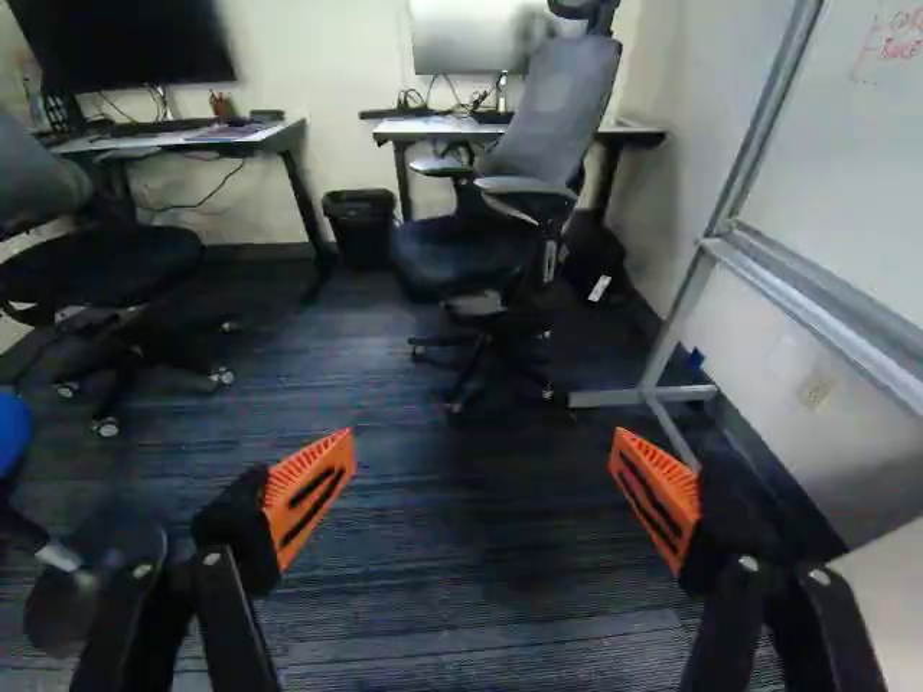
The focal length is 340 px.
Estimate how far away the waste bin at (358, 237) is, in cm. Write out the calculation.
Actual size ≈ 42.0 cm
Edge pixels: (358, 191), (358, 268)
Size in pixels = 268 − 191 = 77 px
Depth = focal length × actual size ÷ size in pixels = 340 × 42.0 ÷ 77 = 185.5 cm
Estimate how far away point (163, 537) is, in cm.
87.9
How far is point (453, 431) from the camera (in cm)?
119.3
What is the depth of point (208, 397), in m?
1.30
